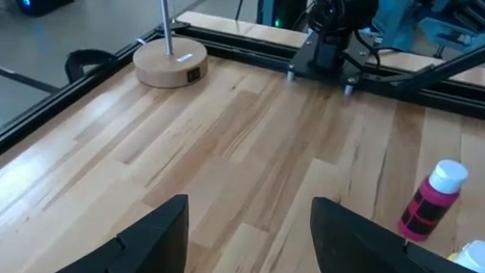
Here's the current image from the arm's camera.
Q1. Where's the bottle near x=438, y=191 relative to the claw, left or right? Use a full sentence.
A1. From the hand's current position, the bottle near x=438, y=191 is to the right.

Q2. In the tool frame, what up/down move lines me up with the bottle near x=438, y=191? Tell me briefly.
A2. It's 3.3 inches down.

